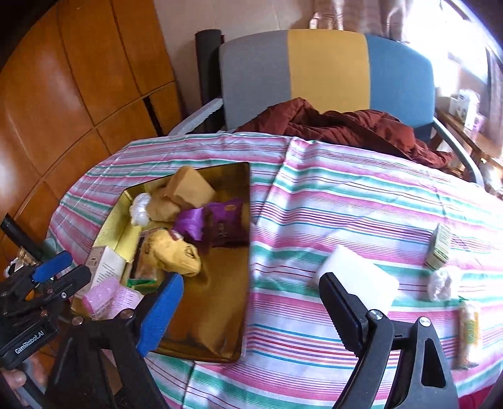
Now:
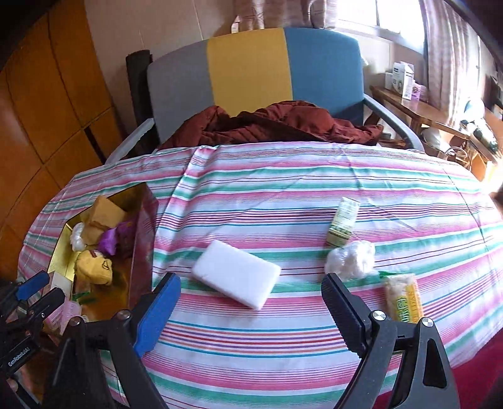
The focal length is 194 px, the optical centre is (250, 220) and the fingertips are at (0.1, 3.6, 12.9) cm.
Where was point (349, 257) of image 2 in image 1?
[448, 280]
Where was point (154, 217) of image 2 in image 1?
[252, 204]
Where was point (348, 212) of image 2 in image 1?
[445, 238]
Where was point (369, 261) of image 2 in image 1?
[456, 286]
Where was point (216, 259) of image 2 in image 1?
[344, 266]
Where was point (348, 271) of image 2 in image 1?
[444, 292]
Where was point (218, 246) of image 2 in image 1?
[345, 251]
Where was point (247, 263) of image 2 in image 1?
[374, 274]
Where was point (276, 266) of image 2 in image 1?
[396, 280]
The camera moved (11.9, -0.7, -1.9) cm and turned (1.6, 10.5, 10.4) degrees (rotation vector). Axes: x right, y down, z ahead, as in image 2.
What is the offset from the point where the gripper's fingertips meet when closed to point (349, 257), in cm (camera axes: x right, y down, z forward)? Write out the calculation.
In image 1: (448, 280)
Lens distortion: too large to triangulate
Estimated depth ≈ 19.9 cm
Right of the camera ≈ 11.4 cm
Down from the camera ≈ 4.2 cm
Offset = (right, down, depth) - fingertips = (11.4, 4.2, 19.9) - (0.1, 3.6, 12.9) = (11.3, 0.6, 7.0) cm
Is that point where the fingertips would close? no
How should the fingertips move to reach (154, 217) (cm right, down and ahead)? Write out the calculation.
In image 1: (252, 204)
Lens distortion: too large to triangulate
Estimated depth ≈ 31.2 cm
Right of the camera ≈ -17.0 cm
Down from the camera ≈ -0.4 cm
Offset = (right, down, depth) - fingertips = (-17.0, -0.4, 31.2) - (0.1, 3.6, 12.9) = (-17.1, -4.0, 18.3) cm
Is that point where the fingertips would close? no
